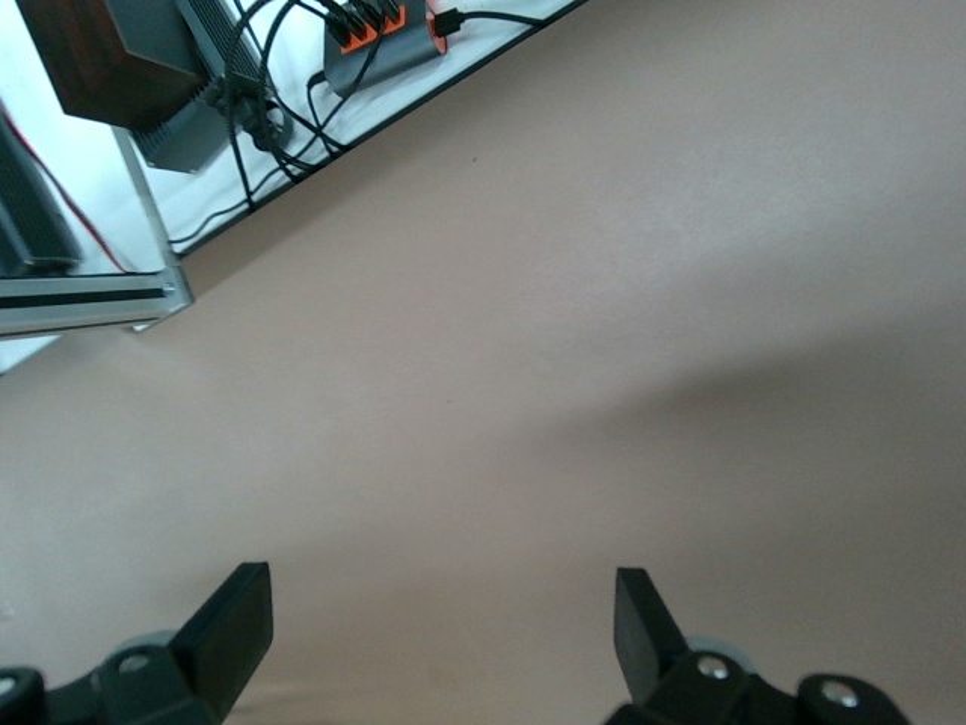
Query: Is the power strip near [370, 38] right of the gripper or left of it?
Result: left
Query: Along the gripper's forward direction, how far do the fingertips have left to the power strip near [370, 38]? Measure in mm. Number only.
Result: 321
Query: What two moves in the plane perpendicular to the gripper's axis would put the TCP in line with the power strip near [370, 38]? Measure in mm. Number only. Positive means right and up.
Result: [-76, 278]
